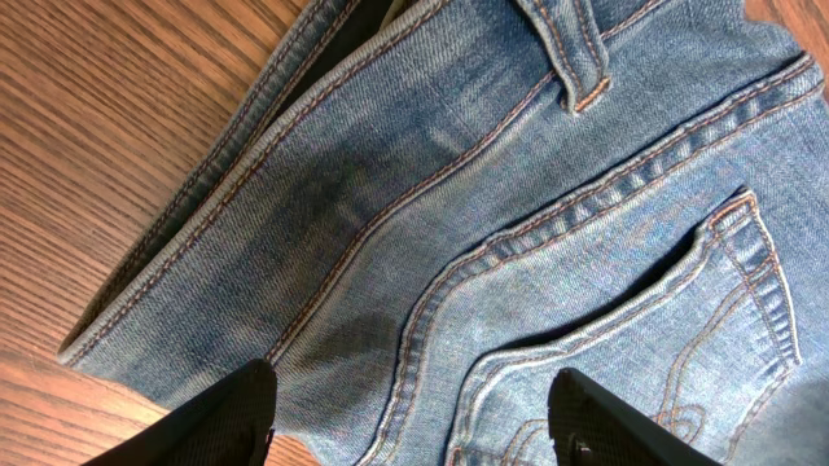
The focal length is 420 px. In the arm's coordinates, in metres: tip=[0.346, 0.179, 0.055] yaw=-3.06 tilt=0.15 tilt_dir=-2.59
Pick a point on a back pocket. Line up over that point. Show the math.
Back pocket: at (689, 350)
Going straight down, the gripper lands at: (390, 261)
Error right in the picture ≈ 0.107 m
Error up in the picture ≈ -0.029 m
Picture right, in the arm's axes = (cos(yaw), sin(yaw)) = (cos(-3.06), sin(-3.06)) = (-0.997, -0.082)
Picture up, in the arm's axes = (-sin(yaw), cos(yaw)) = (0.082, -0.997)
Move = error right × picture right + error up × picture up = 0.107 × (-0.997, -0.082) + (-0.029) × (0.082, -0.997) = (-0.109, 0.020) m
Target = tip + move = (0.346, 0.179) + (-0.109, 0.020) = (0.237, 0.199) m
Length of the move = √((-0.109)² + 0.020²) = 0.111 m
Lined up already (within 0.02 m)? 0.111 ≥ 0.02, so no
